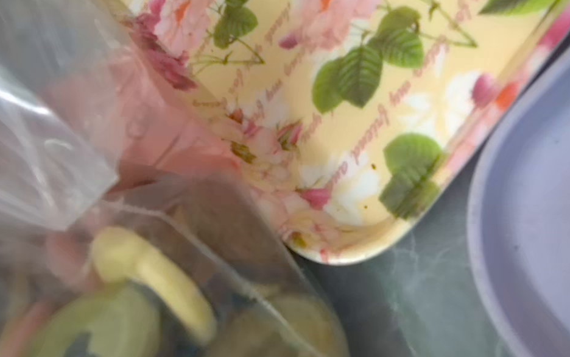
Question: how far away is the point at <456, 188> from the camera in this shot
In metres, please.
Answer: about 0.098 m

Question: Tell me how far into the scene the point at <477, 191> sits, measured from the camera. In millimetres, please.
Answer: about 81 mm

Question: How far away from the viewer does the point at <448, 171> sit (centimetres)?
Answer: about 8.3 cm

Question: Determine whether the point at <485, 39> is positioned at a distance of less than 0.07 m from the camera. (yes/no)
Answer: no

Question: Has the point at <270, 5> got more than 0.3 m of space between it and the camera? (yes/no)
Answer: no

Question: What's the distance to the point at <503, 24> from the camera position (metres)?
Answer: about 0.099 m

